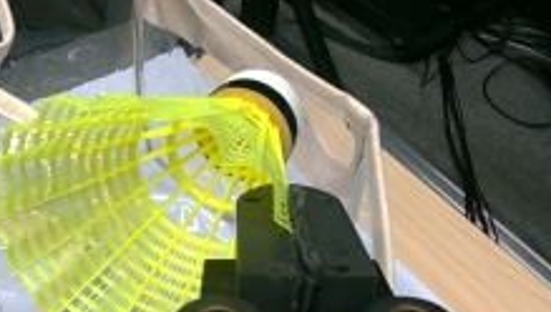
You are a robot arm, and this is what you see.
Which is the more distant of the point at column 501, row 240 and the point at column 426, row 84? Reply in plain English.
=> Out of the point at column 501, row 240 and the point at column 426, row 84, the one further from the camera is the point at column 426, row 84.
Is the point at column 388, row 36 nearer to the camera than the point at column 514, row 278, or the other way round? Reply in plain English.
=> Of the two, the point at column 514, row 278 and the point at column 388, row 36, the one nearest the camera is the point at column 514, row 278.
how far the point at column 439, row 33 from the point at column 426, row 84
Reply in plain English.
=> The point at column 439, row 33 and the point at column 426, row 84 are 0.15 meters apart.
